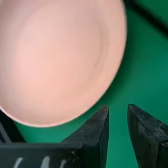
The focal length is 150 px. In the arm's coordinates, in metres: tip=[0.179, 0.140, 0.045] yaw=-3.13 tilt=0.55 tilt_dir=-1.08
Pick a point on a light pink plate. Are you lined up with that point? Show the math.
Light pink plate: at (50, 58)
Where the gripper would land: (129, 109)
Gap right in the image ≈ -0.107 m
Gap up in the image ≈ 0.068 m
Image right, in the arm's axes = (cos(yaw), sin(yaw)) = (cos(-3.13), sin(-3.13)) = (-1.000, -0.012)
Image up, in the arm's axes = (-sin(yaw), cos(yaw)) = (0.012, -1.000)
Move = gap right * image right + gap up * image up = -0.107 * (-1.000, -0.012) + 0.068 * (0.012, -1.000) = (0.108, -0.067) m
Target = tip + move = (0.179, 0.140) + (0.108, -0.067) = (0.287, 0.073) m
Distance to move = sqrt(0.108^2 + (-0.067)^2) = 0.127 m
Lined up (within 0.02 m)? 0.127 >= 0.02, so no
